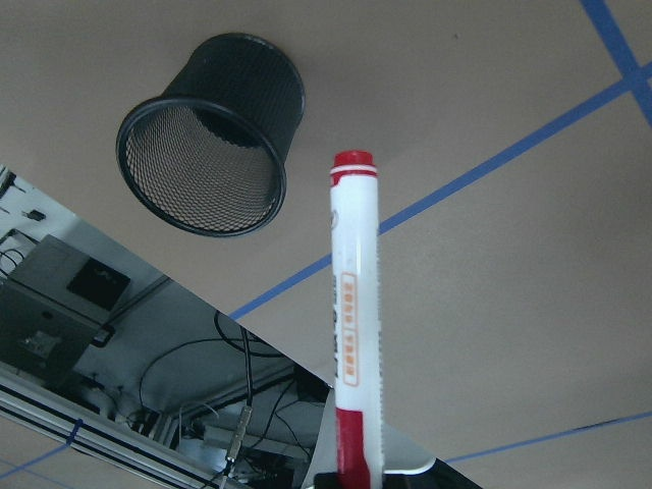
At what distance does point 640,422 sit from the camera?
1.809ft

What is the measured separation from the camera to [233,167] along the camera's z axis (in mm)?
323

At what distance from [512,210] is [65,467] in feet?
3.354

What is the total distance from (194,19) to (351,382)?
260 millimetres

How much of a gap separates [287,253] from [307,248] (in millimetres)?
20

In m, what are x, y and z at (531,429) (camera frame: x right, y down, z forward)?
(0.258, 0.230, 0.593)

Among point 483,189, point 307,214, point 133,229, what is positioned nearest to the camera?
point 483,189

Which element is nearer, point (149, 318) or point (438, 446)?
point (438, 446)

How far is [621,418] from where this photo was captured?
54.9 centimetres

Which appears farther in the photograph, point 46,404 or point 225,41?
point 46,404

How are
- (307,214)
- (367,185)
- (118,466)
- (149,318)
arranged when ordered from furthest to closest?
(149,318)
(118,466)
(307,214)
(367,185)

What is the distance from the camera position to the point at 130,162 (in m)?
0.259

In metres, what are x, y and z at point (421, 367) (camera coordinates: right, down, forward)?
(0.106, 0.135, 0.527)

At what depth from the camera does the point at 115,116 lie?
353 millimetres

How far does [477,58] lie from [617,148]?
118mm

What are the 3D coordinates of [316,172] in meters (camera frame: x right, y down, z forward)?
(-0.008, -0.057, 0.365)

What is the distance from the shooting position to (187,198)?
0.965 feet

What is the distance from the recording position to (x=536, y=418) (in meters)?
0.572

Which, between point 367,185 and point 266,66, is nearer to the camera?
point 367,185

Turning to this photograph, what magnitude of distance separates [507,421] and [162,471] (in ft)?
2.390

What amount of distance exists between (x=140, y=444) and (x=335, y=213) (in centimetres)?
100.1

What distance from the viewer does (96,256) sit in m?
1.585

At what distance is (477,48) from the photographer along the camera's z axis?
11.32 inches
